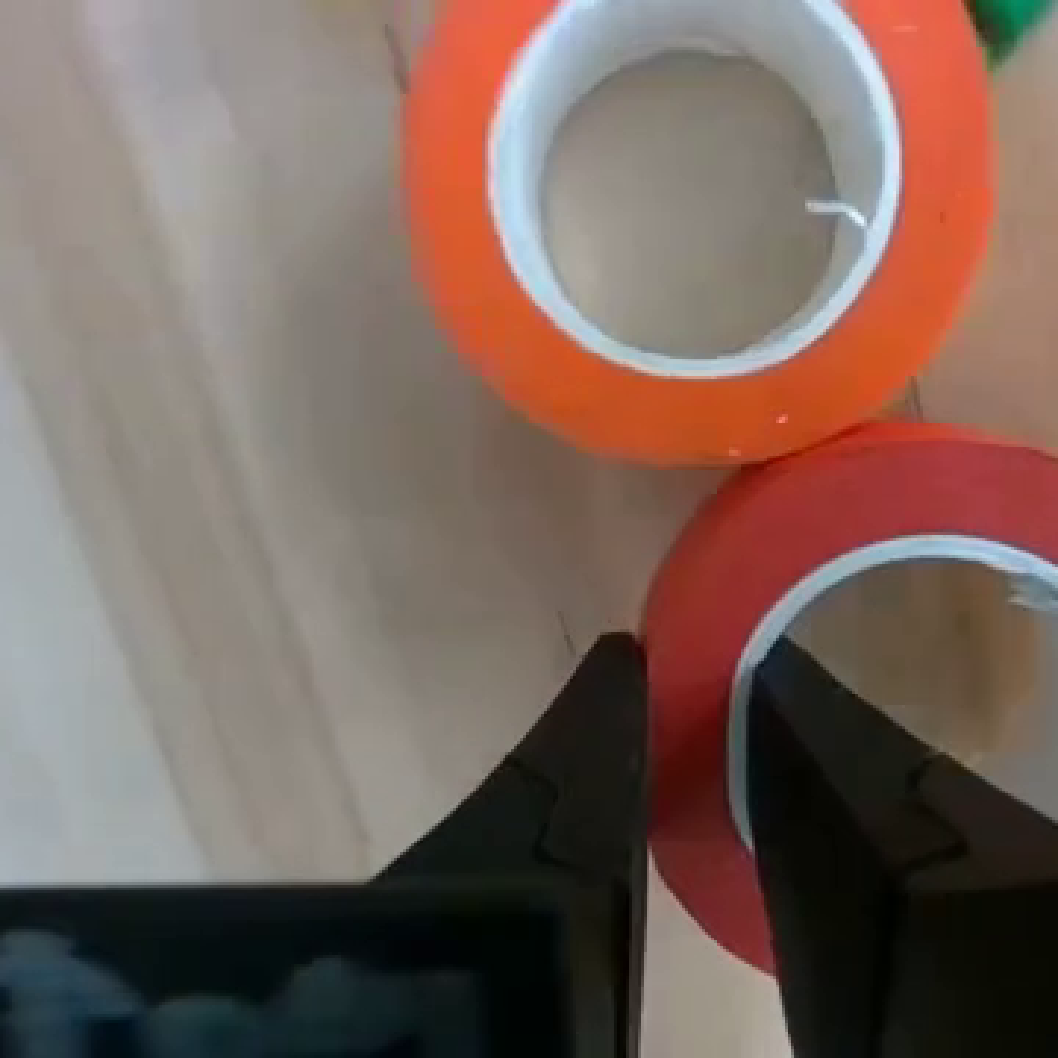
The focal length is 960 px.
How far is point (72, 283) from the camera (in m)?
0.13
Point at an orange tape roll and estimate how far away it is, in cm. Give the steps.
Position in the image: (874, 57)
Edge pixels: (412, 232), (985, 232)
Size in pixels = 985 − 412 = 573 px
Real size ≈ 5.7 cm
Distance from the camera = focal length × real size / size in pixels = 960 × 5.7 / 573 = 9.5 cm
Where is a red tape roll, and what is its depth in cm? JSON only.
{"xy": [900, 495], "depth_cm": 9.7}
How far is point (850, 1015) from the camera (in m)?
0.07
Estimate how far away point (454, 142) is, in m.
0.10
